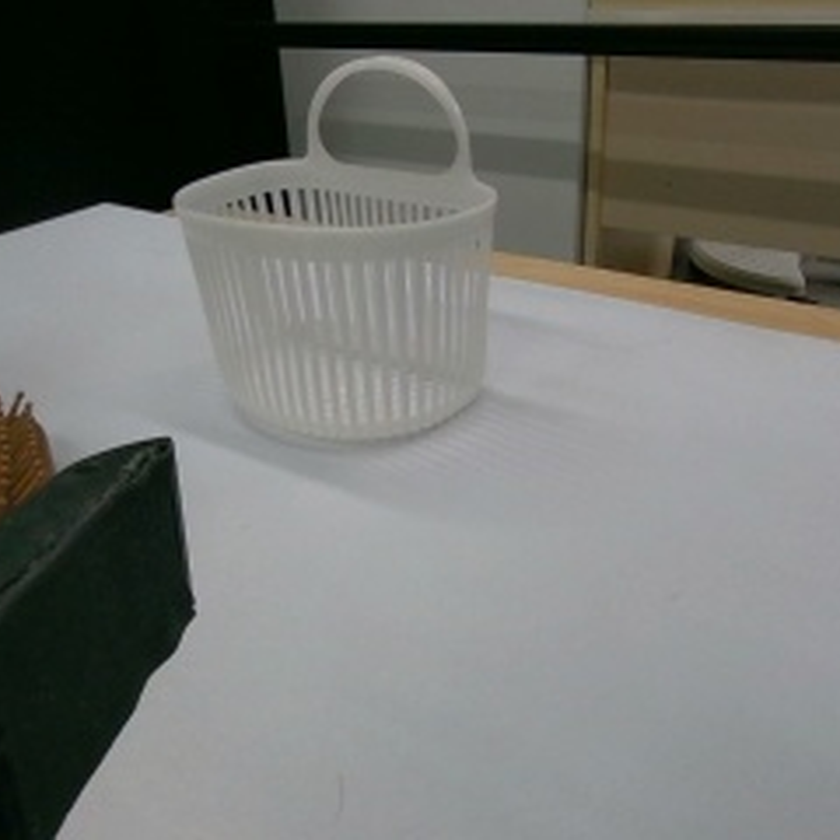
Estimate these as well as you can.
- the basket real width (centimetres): 12.7
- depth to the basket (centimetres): 28.9
